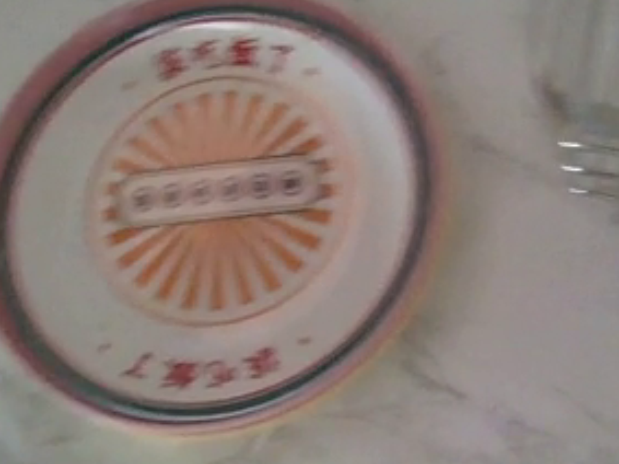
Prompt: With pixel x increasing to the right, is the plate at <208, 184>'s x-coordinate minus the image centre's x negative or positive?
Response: Negative

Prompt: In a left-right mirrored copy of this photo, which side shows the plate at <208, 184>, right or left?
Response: Right

